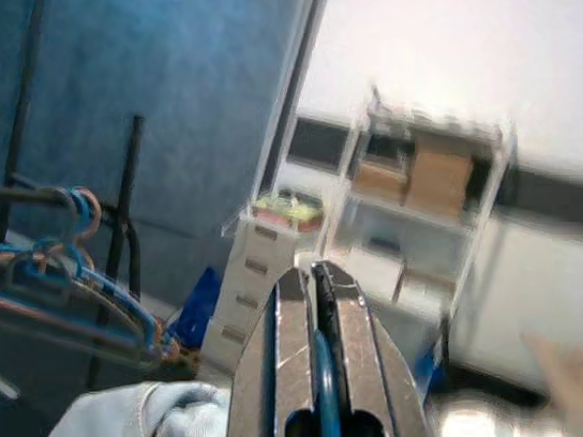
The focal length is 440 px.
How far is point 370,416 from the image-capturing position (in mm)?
67

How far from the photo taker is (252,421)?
0.066 m

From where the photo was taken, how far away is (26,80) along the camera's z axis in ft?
2.565

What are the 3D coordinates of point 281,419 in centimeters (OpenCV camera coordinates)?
(-0.2, 3.0, 6.5)

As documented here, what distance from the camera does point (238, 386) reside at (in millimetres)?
73

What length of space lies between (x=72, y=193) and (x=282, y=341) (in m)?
0.477

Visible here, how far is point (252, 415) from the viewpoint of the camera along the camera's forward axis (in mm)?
67

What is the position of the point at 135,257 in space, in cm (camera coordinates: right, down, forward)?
(-21.1, 5.3, 58.8)

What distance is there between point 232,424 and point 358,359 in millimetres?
24

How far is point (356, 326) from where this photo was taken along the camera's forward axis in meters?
0.082

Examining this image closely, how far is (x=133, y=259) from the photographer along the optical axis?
587 millimetres

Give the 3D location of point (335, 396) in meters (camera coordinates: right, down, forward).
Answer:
(0.007, 0.029, 0.071)

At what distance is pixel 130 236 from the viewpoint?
584mm

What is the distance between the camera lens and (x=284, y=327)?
8.0cm
